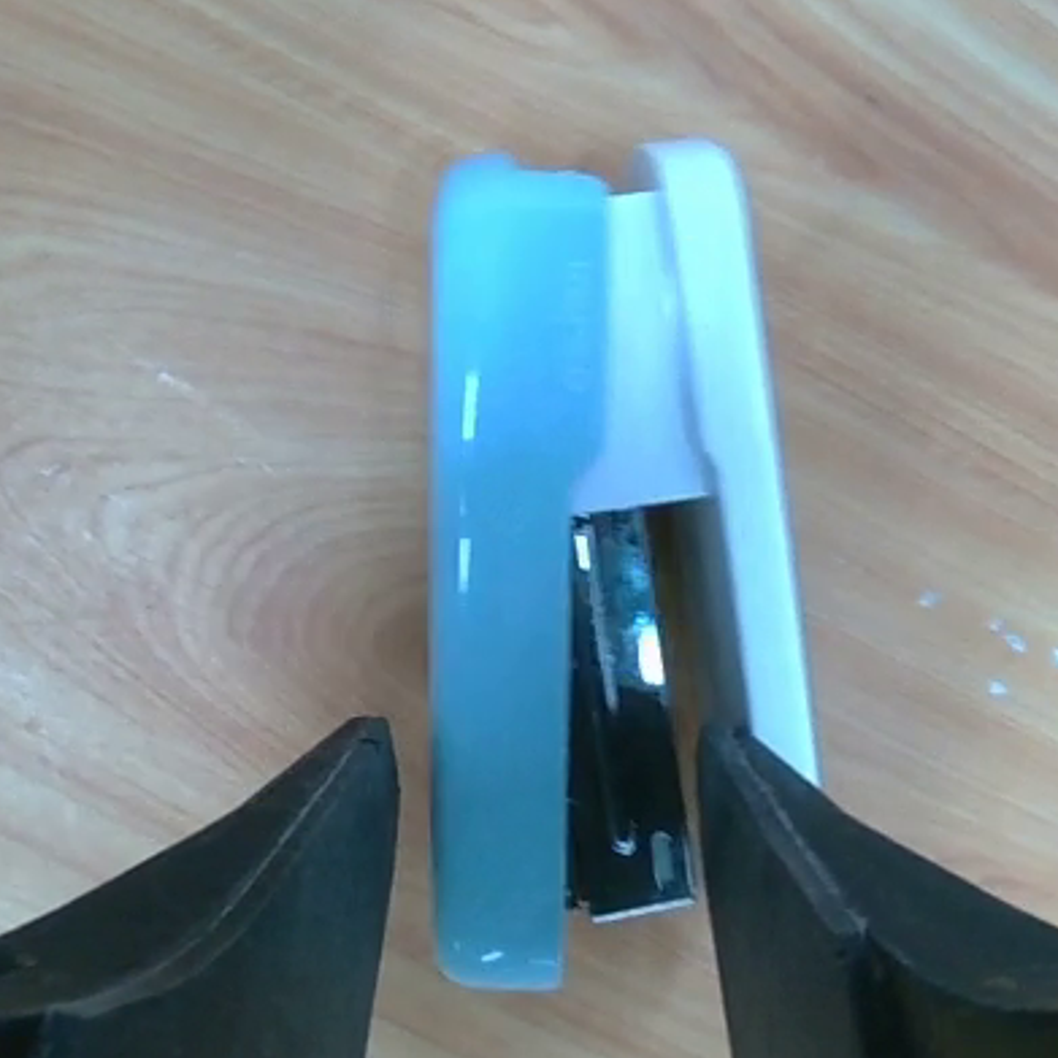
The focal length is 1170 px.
the stapler length = 9.6 centimetres.
width (the stapler) = 4.4 centimetres.
viewer distance to the stapler = 13.5 centimetres.
